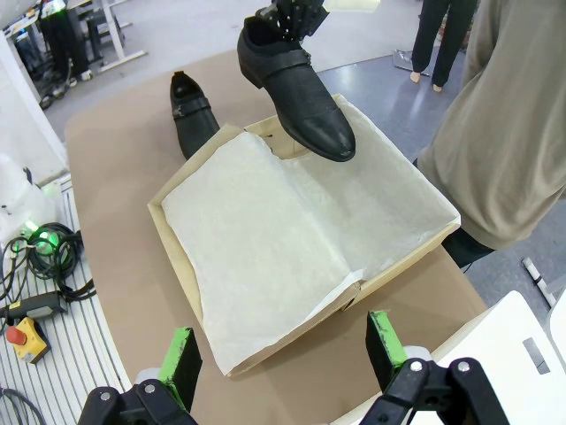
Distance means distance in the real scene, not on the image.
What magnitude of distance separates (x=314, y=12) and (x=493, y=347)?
21.79 inches

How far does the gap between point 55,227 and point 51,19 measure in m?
2.481

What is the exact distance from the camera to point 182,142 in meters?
0.637

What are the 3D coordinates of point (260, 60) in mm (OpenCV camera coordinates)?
(-32, -219, 403)

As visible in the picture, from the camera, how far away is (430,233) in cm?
47.6

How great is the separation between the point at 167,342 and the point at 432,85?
275.4 centimetres

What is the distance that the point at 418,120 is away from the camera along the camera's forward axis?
6.985 feet

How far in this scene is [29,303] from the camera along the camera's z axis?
1.838 feet

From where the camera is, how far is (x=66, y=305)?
60.7 cm

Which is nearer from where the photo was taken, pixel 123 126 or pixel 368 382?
pixel 368 382

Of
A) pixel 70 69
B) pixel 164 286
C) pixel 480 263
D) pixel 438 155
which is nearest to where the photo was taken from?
pixel 164 286

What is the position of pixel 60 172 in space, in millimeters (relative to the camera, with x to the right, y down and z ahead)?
(-1484, -317, 1753)

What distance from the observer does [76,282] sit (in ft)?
2.140

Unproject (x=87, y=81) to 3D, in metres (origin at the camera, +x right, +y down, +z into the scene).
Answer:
(-1.795, -1.264, 2.360)

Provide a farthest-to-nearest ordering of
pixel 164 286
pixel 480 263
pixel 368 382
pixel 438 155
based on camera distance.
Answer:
pixel 480 263 > pixel 438 155 > pixel 164 286 > pixel 368 382

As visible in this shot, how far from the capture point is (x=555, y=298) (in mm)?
1339

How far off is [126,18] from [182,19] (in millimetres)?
862

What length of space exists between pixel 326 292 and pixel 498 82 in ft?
1.563

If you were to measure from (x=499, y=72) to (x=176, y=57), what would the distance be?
272.2 centimetres

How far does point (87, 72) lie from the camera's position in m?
2.340

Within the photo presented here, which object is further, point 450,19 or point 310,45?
point 310,45

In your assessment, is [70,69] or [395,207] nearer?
[395,207]

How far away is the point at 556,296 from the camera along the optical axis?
1.354 metres
